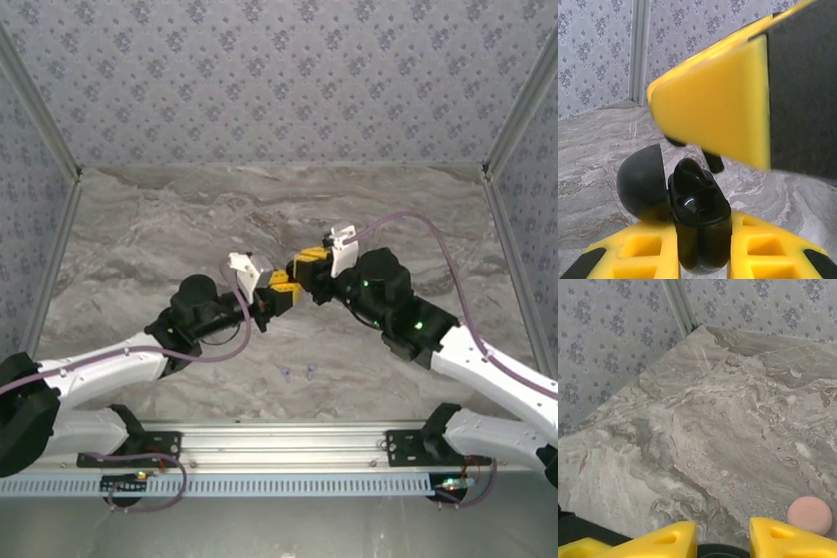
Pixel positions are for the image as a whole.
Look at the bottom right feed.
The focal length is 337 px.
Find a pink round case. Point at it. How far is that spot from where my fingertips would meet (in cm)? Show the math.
Where the fingertips would meet: at (723, 535), depth: about 9.3 cm
Pink round case: at (810, 515), depth: about 37.2 cm
Forward = object depth - fingertip depth = 37.2 - 9.3 = 27.9 cm
Right of the fingertips: about 10.0 cm
Down from the fingertips: about 8.4 cm
Total distance = sqrt(forward^2 + right^2 + down^2) = sqrt(27.9^2 + 10.0^2 + 8.4^2) = 30.8 cm
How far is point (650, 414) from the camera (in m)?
0.63
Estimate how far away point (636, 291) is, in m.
0.78
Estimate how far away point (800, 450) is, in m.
0.47
